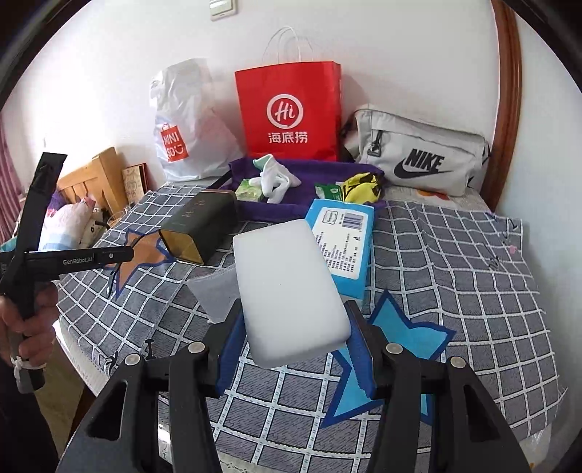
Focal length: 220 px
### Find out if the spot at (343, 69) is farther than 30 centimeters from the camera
yes

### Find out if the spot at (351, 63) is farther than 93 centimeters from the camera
no

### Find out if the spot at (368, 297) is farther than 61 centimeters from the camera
no

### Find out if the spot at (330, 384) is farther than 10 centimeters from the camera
yes

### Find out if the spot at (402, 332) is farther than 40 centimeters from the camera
no

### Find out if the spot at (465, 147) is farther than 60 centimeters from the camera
no

